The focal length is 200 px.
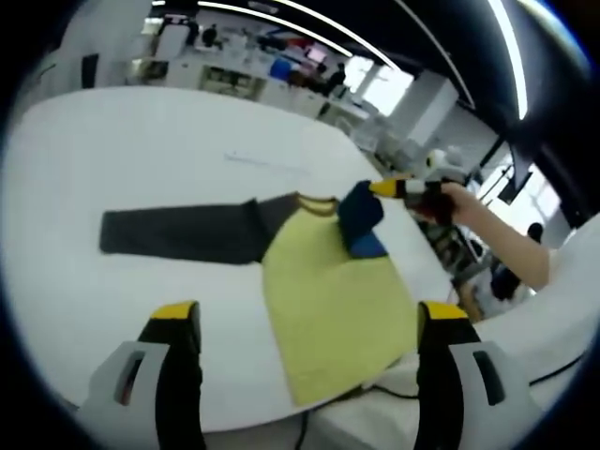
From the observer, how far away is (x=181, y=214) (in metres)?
0.310

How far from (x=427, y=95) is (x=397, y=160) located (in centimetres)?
179.9

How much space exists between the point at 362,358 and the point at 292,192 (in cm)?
41.3

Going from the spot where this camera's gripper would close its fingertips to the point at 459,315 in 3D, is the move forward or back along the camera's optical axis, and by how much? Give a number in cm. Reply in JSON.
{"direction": "back", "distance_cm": 5.2}

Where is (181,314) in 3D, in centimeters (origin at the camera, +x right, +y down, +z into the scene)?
(-5.9, 4.4, 7.1)

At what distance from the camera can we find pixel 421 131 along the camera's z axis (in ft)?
11.417

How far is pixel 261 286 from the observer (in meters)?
0.300

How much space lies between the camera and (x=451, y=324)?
67 millimetres

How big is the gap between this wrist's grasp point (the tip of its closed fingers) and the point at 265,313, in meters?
0.184

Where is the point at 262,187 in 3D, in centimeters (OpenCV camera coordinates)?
(-11.0, -7.9, 46.8)

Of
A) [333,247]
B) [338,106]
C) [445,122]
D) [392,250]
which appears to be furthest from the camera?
[445,122]

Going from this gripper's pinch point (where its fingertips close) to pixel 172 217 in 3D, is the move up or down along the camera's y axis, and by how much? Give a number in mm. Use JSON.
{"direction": "up", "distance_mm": 55}

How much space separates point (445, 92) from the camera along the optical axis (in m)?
2.748

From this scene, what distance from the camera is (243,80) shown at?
11.480 feet

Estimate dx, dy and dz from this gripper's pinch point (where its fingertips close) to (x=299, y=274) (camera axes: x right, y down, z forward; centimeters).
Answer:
(-1.2, 4.8, 22.7)

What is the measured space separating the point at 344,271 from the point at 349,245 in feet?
0.221

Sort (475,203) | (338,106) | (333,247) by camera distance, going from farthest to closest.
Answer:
(338,106)
(333,247)
(475,203)

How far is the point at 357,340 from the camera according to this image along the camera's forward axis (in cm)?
30.2

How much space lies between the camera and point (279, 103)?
82.28 inches

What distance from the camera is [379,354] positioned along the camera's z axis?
29.4 centimetres

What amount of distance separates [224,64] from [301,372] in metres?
2.529

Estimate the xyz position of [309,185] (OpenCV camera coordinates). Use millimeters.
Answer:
(6, -100, 574)

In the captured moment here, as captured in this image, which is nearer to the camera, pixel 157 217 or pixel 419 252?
pixel 157 217

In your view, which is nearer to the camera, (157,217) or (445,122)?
(157,217)

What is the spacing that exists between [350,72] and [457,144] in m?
4.477

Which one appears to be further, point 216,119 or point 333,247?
point 216,119

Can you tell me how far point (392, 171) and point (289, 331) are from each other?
3857 millimetres
